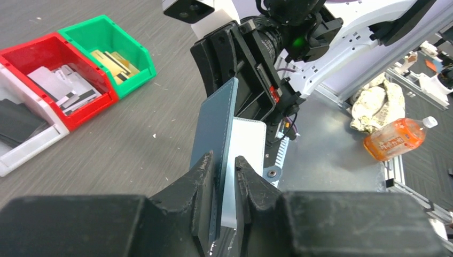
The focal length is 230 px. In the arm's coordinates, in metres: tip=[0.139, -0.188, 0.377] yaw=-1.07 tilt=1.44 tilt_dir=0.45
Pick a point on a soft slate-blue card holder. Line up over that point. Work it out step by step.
Soft slate-blue card holder: pixel (214, 126)
Spot straight below the gripper: (222, 157)
Offset right in the picture ≈ -0.003 m
Offset up in the picture ≈ 0.027 m
Picture right, in the arm's axes = (cos(yaw), sin(yaw)) = (cos(-1.07), sin(-1.07)) = (0.480, -0.877)
Picture up, in the arm's axes = (-sin(yaw), cos(yaw)) = (0.877, 0.480)
Move = offset right * picture right + offset up * picture up = -0.003 * (0.480, -0.877) + 0.027 * (0.877, 0.480) = (0.022, 0.016) m
Goal = tip + move = (0.139, -0.188) + (0.022, 0.016) = (0.161, -0.172) m
Length of the move = sqrt(0.022^2 + 0.016^2) = 0.027 m
Lined up before moving (within 0.02 m)? 0.027 >= 0.02, so no
